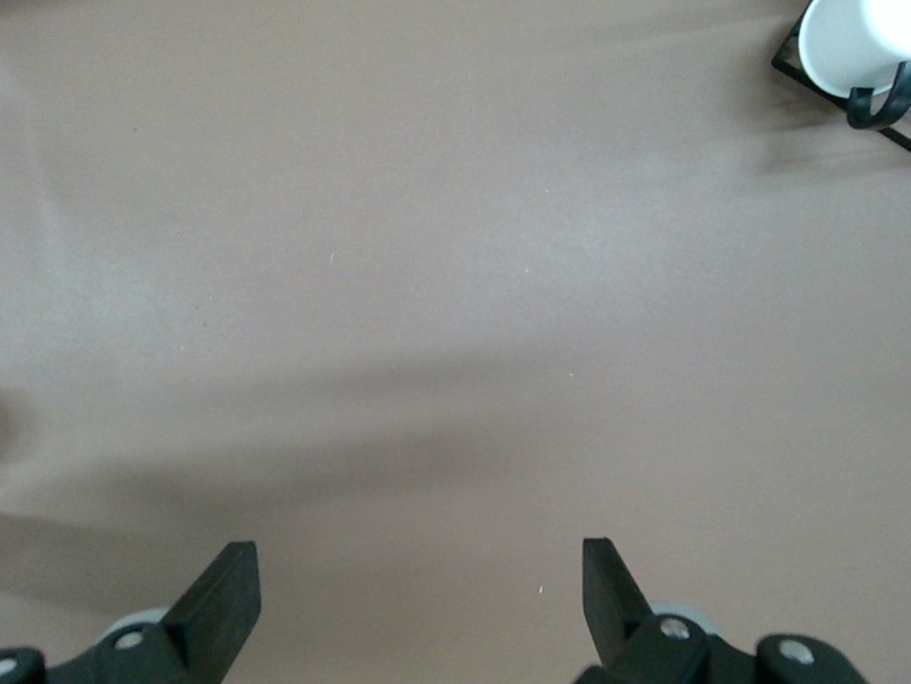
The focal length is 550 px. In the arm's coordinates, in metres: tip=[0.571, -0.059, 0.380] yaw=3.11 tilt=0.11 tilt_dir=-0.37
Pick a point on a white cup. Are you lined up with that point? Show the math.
White cup: at (851, 42)
Going straight down, the gripper lands at: (485, 374)
Gap right in the image: about 0.262 m
Gap up in the image: about 0.249 m
Image right, in the arm's axes = (cos(yaw), sin(yaw)) = (cos(3.11), sin(3.11)) = (-1.000, 0.032)
Image up, in the arm's axes = (-sin(yaw), cos(yaw)) = (-0.032, -1.000)
Move = gap right * image right + gap up * image up = 0.262 * (-1.000, 0.032) + 0.249 * (-0.032, -1.000) = (-0.270, -0.241) m
New position = tip + move = (0.571, -0.059) + (-0.270, -0.241) = (0.301, -0.300) m
Length of the move = sqrt((-0.270)^2 + (-0.241)^2) = 0.362 m
Lined up (within 0.02 m)? 0.362 >= 0.02, so no
